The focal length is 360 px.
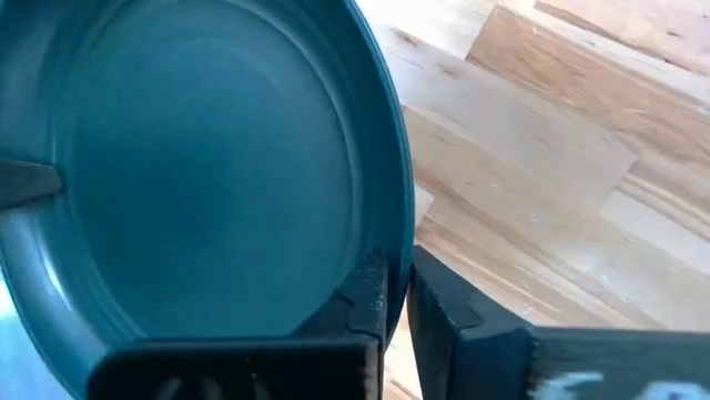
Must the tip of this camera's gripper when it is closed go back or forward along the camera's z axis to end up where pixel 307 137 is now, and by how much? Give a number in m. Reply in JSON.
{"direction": "forward", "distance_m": 0.030}

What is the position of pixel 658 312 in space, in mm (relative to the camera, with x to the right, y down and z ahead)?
(175, 66, 210)

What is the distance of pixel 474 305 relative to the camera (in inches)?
2.71

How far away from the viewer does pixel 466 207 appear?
0.247 metres

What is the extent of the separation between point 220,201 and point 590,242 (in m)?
0.214

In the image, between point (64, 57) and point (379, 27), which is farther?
point (379, 27)

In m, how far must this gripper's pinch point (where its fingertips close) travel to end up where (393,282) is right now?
0.012

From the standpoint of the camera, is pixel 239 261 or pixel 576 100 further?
pixel 576 100

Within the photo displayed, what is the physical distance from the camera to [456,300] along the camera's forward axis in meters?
0.071

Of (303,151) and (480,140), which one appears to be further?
(480,140)

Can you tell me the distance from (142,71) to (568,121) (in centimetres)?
23.4

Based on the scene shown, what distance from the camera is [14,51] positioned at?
6.33 inches

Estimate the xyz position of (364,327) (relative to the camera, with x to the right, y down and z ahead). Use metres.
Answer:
(0.001, 0.021, 0.060)

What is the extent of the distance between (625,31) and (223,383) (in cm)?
26.3

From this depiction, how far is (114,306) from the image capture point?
0.183 metres

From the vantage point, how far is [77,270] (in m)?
0.183

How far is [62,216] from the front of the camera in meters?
0.183

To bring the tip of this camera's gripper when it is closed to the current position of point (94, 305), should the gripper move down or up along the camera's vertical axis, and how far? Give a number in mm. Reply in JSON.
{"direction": "down", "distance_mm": 35}

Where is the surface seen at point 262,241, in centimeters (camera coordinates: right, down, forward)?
(-4.2, 1.8, 15.5)

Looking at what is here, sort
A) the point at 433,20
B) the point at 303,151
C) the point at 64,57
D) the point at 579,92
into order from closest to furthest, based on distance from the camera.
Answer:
the point at 303,151 → the point at 64,57 → the point at 579,92 → the point at 433,20

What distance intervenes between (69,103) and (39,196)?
0.047 m

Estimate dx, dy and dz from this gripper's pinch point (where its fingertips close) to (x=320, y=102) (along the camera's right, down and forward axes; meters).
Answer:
(-0.026, -0.055, 0.025)

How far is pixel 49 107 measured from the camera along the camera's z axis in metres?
0.174

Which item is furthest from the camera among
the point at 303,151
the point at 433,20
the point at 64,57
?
the point at 433,20

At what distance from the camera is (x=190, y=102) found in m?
0.157

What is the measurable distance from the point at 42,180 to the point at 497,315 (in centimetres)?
21.2

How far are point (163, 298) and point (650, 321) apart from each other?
0.895 ft
